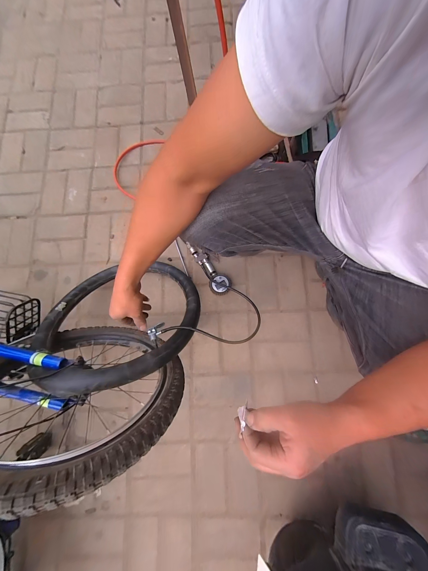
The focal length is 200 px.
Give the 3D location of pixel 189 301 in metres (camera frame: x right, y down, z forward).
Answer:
(-0.070, 0.045, 0.580)

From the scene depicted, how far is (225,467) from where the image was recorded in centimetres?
61.2

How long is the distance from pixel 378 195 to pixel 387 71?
0.296ft

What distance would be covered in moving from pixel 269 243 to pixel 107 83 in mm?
1057

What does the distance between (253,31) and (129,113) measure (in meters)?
0.945

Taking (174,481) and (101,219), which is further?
(101,219)

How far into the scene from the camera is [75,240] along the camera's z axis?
2.485 feet

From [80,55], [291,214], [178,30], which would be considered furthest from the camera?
[80,55]

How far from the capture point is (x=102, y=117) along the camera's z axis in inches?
32.69

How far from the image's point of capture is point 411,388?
0.786ft

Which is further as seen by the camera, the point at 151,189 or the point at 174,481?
the point at 174,481

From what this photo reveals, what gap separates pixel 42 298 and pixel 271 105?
0.878 m

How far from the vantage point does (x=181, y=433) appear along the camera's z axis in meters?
0.626

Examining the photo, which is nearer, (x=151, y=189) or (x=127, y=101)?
(x=151, y=189)

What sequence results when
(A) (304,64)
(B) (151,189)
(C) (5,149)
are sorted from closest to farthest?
(A) (304,64)
(B) (151,189)
(C) (5,149)

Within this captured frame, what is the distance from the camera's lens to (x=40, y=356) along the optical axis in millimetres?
425

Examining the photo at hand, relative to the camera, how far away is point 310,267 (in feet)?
2.317

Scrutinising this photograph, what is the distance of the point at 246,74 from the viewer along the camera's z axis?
0.159 meters

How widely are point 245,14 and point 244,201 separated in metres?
0.212

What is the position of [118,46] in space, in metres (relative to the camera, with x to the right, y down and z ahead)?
(-0.411, -1.026, 0.870)

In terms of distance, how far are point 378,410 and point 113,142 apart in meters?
1.128

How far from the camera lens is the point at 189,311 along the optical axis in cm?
55.7

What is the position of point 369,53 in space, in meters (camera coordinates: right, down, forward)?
(0.093, -0.138, 0.121)
